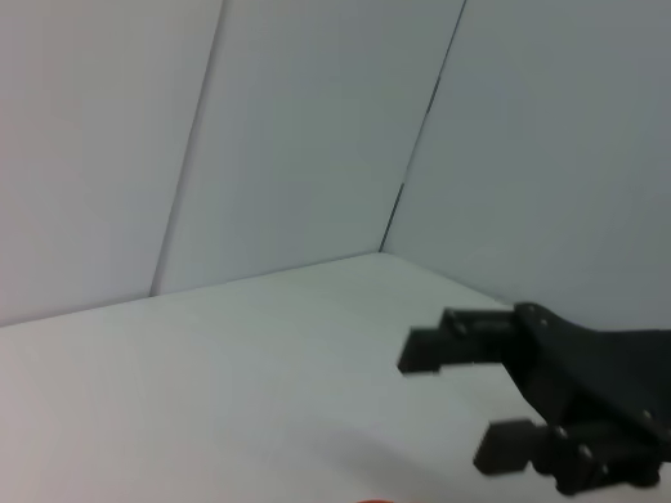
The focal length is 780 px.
Q1. Would you say pixel [308, 115] is behind pixel [566, 484], depth-wise, from the camera's view?
A1. yes

Q2. Using depth, how far is pixel [300, 440] from pixel [308, 115]? (in meters) No need to be exact. Number only.
A2. 0.31

Q3. Does pixel [77, 450] lie farther from the camera than pixel [300, 440]?
A3. no

